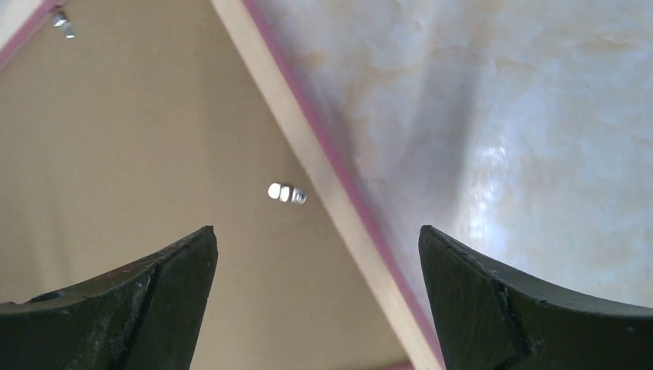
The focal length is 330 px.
[INFO] measured fingertip distance to the small metal clip @ (60, 18): 9.0 inches.
